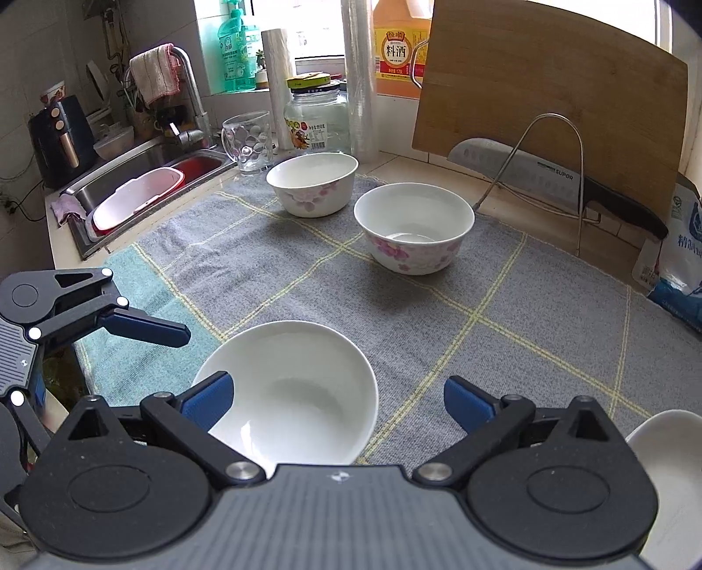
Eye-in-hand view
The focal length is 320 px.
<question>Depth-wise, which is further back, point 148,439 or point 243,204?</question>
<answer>Point 243,204</answer>
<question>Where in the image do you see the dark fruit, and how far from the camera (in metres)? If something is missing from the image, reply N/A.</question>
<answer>N/A</answer>
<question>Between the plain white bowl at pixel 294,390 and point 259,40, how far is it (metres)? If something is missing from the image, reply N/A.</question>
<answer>0.868 m</answer>
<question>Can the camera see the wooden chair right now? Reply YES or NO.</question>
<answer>NO</answer>
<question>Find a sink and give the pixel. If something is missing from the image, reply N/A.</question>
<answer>139,162</answer>
